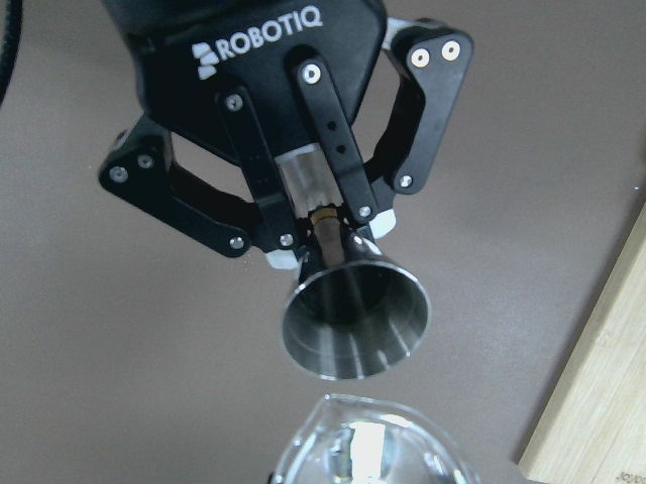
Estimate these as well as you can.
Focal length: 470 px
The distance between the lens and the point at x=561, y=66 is thirty-four centimetres.
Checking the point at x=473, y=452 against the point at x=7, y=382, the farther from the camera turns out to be the point at x=473, y=452.
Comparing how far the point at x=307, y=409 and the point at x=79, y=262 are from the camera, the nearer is the point at x=79, y=262.
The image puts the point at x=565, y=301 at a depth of thirty-nine centimetres.
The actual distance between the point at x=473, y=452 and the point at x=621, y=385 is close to fourteen centimetres.
